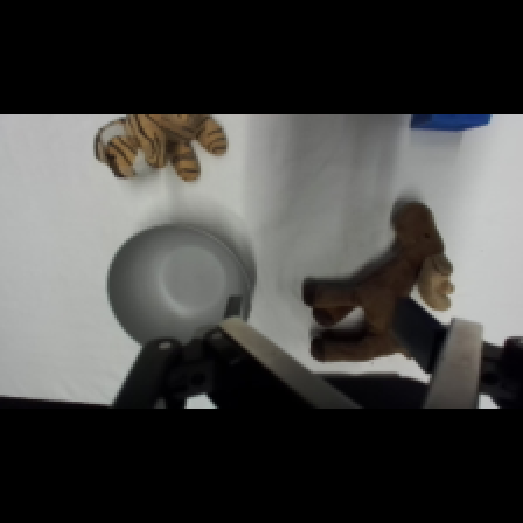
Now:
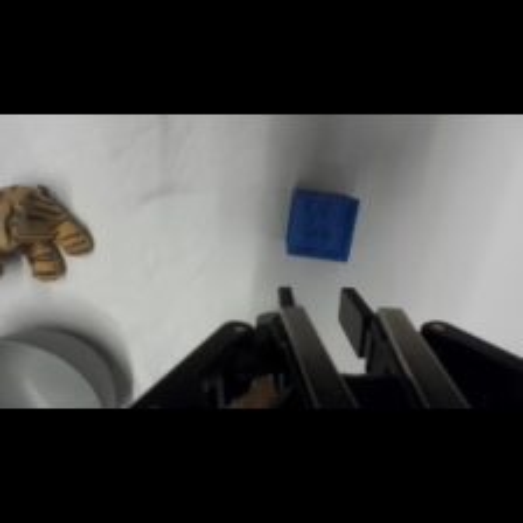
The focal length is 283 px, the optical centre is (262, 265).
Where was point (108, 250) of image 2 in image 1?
[240, 150]
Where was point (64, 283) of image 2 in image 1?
[197, 185]
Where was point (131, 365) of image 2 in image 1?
[254, 263]
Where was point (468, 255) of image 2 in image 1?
out of view
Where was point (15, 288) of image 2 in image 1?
[152, 194]
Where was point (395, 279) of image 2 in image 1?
[510, 158]
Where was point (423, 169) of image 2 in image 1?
out of view
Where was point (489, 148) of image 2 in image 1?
out of view
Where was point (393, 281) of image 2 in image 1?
[507, 161]
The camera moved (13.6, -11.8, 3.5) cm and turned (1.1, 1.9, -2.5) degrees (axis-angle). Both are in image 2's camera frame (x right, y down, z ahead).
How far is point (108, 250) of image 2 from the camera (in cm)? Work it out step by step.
Same point in image 1: (240, 150)
Lens distortion: small
Corrected for the turn = (240, 150) rotated by (-1.1, -1.9, 2.5) degrees = (236, 155)
Shift in x = 236 - 108 = 128 px
Pixels from centre = 236 - 262 = -26 px
Depth = (focal length × move right - pixels from centre × move ahead) / shift = (283 × 13.6 - (-26) × 3.5) / 128 = (3848.8 - (-91)) / 128 = 3939.8 / 128 = 30.8 cm
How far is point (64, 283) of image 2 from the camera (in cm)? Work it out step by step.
Same point in image 1: (197, 185)
Lens distortion: small
Corrected for the turn = (197, 185) rotated by (-1.1, -1.9, 2.5) degrees = (191, 187)
Shift in x = 191 - 64 = 127 px
Pixels from centre = 191 - 262 = -71 px
Depth = (focal length × move right - pixels from centre × move ahead) / shift = (283 × 13.6 - (-71) × 3.5) / 127 = (3848.8 - (-248.5)) / 127 = 4097.3 / 127 = 32.3 cm
